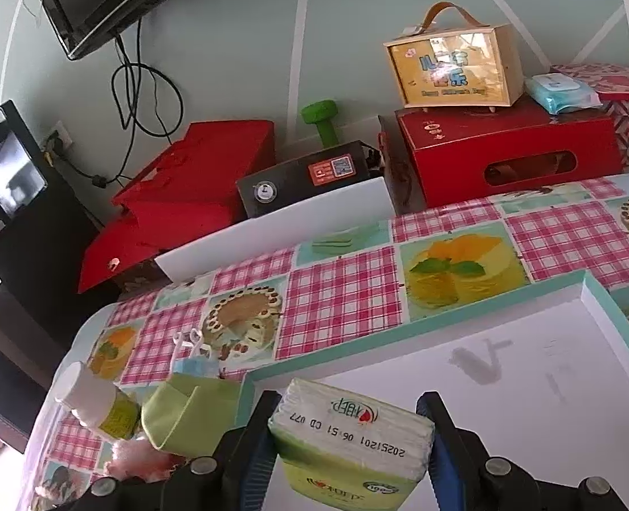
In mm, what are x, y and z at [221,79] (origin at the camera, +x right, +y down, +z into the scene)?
(-204, -382, 668)

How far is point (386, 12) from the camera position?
54.6 cm

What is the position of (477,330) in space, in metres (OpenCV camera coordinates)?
(0.125, 0.055, 0.243)

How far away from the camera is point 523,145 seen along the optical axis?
16.16 inches

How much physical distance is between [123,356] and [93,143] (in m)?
0.645

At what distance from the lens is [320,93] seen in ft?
2.196

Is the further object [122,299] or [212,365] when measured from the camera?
[122,299]

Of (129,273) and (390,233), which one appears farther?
(129,273)

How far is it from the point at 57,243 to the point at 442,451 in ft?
3.050

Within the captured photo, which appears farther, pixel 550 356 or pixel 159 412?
pixel 159 412

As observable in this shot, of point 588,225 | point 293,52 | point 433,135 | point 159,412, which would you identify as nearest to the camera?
point 159,412

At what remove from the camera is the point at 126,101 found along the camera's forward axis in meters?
0.699

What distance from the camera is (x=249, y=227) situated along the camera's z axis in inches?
19.89

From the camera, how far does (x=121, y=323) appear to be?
0.509 meters

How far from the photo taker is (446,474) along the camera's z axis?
0.072 m

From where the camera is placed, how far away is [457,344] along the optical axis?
0.802ft

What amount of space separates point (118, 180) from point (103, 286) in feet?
0.912

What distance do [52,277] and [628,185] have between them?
3.572 feet

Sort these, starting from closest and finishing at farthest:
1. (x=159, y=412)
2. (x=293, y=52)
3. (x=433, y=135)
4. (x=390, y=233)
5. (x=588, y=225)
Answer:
1. (x=159, y=412)
2. (x=588, y=225)
3. (x=390, y=233)
4. (x=433, y=135)
5. (x=293, y=52)

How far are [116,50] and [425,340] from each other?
869mm

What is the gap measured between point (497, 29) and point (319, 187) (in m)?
0.363

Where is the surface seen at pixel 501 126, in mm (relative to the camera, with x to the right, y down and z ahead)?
(260, -195, 428)

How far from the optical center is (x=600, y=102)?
35.9cm
